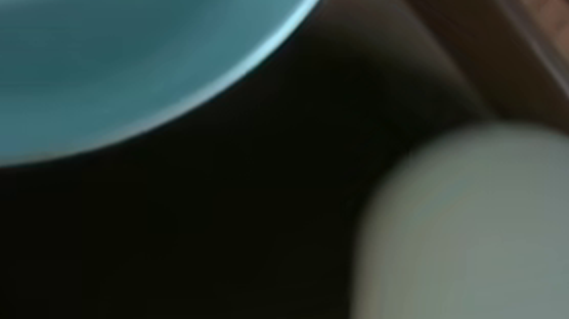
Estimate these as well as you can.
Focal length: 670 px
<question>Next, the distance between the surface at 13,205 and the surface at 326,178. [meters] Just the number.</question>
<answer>0.064</answer>
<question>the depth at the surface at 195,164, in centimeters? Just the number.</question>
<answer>14.3</answer>
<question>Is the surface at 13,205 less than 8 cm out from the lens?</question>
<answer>No</answer>
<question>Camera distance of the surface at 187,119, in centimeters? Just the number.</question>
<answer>14.3</answer>
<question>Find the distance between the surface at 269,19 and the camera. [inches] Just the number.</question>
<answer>4.1</answer>
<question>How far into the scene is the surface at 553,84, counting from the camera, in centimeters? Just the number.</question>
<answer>15.9</answer>
